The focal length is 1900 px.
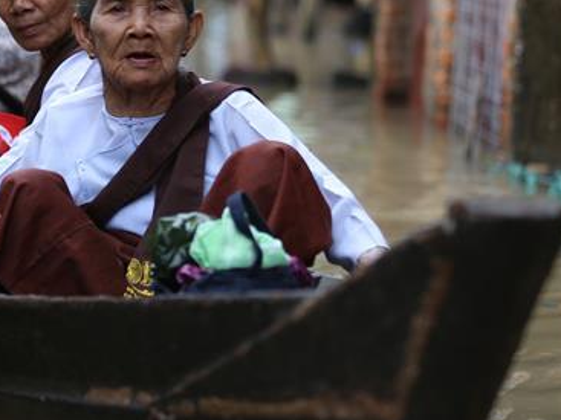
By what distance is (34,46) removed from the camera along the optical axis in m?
5.36

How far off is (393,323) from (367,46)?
17.8 metres

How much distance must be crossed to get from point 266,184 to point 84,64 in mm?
1044

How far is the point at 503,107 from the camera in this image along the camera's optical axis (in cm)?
1065

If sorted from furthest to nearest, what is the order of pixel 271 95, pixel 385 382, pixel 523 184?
pixel 271 95 > pixel 523 184 > pixel 385 382

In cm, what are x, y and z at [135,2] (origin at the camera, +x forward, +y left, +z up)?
(434, 33, 48)

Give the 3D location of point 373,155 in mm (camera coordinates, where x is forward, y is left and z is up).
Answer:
(11373, -554, 328)

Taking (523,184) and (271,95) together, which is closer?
(523,184)

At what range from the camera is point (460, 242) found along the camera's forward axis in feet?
10.5

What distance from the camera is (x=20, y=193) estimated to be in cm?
438

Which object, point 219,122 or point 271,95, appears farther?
point 271,95

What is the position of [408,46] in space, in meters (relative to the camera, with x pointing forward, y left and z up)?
(15.27, -1.02, 1.31)

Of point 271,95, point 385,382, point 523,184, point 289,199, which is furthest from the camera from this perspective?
point 271,95

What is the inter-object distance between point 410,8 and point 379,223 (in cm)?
685

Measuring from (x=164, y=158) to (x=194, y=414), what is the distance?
0.89 meters

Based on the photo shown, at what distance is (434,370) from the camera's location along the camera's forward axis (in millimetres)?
3320

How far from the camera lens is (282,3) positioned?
28.0 metres

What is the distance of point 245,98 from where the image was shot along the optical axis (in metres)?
4.47

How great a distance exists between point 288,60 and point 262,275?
16424 mm

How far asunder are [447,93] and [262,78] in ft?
13.3

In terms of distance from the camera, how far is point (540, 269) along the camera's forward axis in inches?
128

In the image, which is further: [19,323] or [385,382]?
[19,323]

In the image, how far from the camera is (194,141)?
4.41 meters
